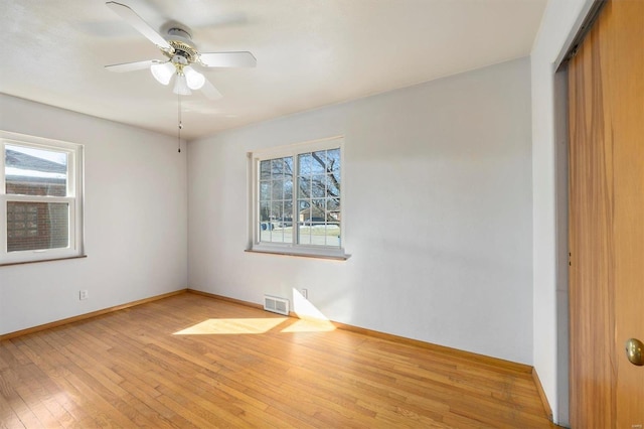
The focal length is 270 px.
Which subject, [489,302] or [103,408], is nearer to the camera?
[103,408]

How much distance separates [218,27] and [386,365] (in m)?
2.88

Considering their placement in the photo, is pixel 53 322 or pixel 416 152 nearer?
pixel 416 152

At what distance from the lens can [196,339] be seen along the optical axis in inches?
111

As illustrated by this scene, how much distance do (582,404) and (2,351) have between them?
14.8 feet

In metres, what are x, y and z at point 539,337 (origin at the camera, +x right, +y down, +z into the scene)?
(1.59, 0.90, 1.97)

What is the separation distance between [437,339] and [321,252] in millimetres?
1541

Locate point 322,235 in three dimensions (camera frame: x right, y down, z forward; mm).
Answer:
(6, 258, 3393)

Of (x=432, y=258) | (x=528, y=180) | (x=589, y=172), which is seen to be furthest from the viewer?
(x=432, y=258)

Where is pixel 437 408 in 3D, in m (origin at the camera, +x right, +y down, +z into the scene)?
(0.77, 1.29, 1.80)

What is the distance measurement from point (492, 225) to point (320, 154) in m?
2.00

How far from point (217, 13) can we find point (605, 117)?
2.09 meters

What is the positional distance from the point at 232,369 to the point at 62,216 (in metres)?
2.91

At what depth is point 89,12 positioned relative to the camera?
1664mm

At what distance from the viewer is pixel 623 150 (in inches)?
38.3

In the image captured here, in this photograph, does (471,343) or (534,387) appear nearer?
(534,387)

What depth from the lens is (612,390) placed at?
1.04 m

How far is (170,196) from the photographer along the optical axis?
4.34m

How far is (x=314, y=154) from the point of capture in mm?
3430

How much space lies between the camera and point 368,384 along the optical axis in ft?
6.78

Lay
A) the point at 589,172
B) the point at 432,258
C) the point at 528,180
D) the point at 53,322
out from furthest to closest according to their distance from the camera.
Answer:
the point at 53,322 > the point at 432,258 > the point at 528,180 > the point at 589,172

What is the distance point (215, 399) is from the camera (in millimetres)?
1897

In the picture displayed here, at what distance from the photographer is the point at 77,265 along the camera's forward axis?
3.34m
